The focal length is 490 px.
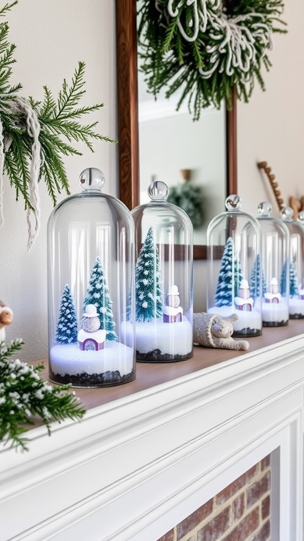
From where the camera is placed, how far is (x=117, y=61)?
1.01m

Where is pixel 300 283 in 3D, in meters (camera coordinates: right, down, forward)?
(0.45, 0.04, 1.49)

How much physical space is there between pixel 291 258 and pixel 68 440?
41.5 inches

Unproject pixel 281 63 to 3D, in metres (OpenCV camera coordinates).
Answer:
(0.47, -0.75, 1.80)

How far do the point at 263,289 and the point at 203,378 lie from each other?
549mm

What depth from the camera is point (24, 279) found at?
2.70 ft

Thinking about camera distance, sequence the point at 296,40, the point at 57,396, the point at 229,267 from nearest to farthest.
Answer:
the point at 57,396
the point at 229,267
the point at 296,40

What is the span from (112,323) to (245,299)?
42 cm

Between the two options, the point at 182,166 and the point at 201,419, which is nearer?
the point at 201,419

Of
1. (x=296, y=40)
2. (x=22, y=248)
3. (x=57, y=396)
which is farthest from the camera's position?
(x=296, y=40)

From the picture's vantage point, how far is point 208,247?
1.15 metres

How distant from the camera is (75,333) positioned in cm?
69

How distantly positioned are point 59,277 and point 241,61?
0.87 meters

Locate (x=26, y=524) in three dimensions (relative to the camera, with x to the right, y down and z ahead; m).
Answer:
(-0.13, 0.27, 0.52)

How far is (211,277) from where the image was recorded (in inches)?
44.9

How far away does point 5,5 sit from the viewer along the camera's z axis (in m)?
0.77

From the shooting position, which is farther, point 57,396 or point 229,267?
point 229,267

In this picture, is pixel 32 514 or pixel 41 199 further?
pixel 41 199

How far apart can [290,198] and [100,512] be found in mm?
1466

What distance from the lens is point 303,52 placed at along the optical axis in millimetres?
1979

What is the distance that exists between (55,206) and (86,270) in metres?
0.16

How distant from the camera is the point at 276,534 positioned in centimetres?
135

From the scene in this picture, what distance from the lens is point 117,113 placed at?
1.02m
